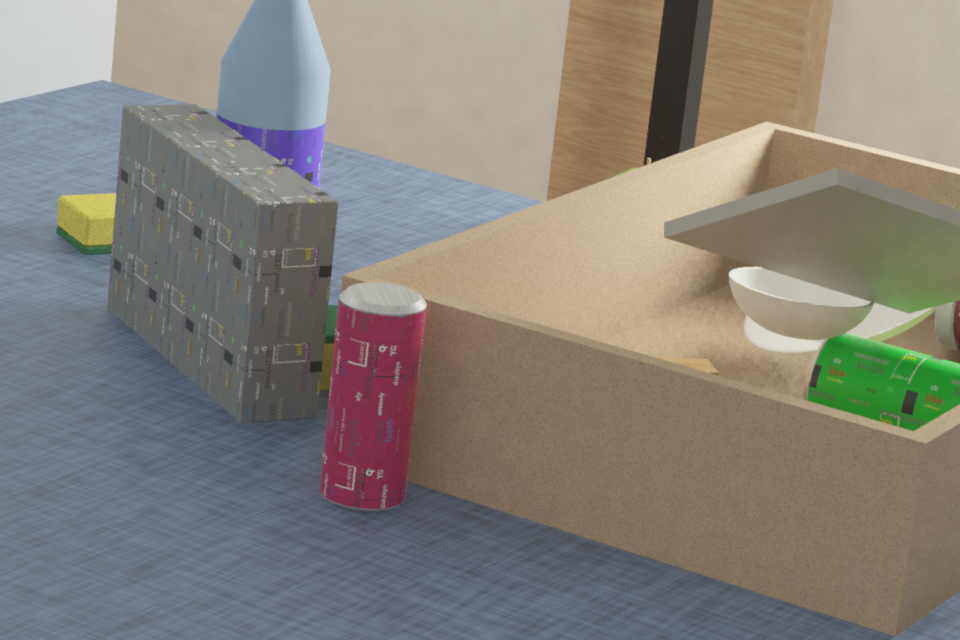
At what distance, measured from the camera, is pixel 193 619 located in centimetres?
187.4

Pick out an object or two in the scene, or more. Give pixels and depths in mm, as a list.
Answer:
- tray (839,238): 2139 mm
- bowl (795,305): 2222 mm

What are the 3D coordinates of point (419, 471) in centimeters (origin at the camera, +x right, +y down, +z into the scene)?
(-3.8, 9.5, 211.1)

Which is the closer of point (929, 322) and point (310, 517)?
point (310, 517)

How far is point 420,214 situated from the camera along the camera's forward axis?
2.69m

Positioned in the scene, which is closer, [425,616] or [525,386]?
[425,616]

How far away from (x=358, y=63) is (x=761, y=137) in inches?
112.17

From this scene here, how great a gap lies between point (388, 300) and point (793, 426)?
0.26m

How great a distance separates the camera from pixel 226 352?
219.8 centimetres

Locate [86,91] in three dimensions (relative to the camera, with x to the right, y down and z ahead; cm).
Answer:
(-34.4, -20.0, 294.8)

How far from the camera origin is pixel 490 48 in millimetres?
5352

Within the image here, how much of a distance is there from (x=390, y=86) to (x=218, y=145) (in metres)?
3.14

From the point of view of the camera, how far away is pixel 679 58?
190.82 inches

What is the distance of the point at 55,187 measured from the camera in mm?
2654

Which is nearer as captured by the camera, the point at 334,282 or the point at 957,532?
the point at 957,532

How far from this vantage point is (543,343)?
2044 millimetres

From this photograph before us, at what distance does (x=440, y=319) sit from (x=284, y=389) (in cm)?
15.9

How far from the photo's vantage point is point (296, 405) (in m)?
2.20
